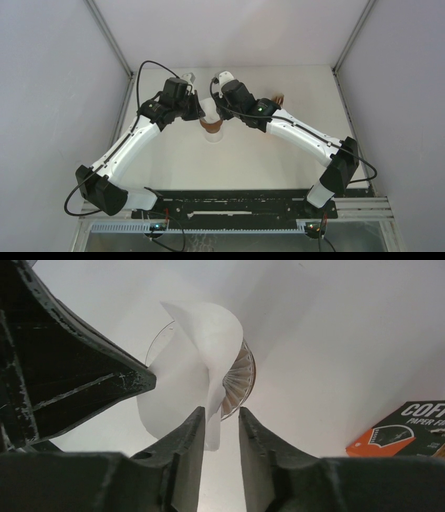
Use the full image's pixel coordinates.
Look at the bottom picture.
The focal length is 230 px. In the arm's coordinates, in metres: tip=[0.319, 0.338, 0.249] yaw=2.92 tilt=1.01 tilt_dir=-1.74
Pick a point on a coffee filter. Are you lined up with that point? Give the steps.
Coffee filter: pixel (210, 344)
Where the gripper would land if it went straight down: (225, 411)
Offset right in the image ≈ -0.010 m
Offset up in the image ≈ 0.051 m
Image right, in the arm's axes = (cos(yaw), sin(yaw)) = (cos(2.92), sin(2.92)) = (-0.976, 0.220)
Image up, in the arm's axes = (-sin(yaw), cos(yaw)) = (-0.220, -0.976)
Move = offset right × image right + offset up × image up = -0.010 × (-0.976, 0.220) + 0.051 × (-0.220, -0.976) = (-0.001, -0.052) m
New position = tip + move = (0.319, 0.338) + (-0.001, -0.052) = (0.318, 0.286) m
Length of the move = √((-0.001)² + (-0.052)²) = 0.052 m
Lined up (within 0.02 m)? 0.052 ≥ 0.02, so no
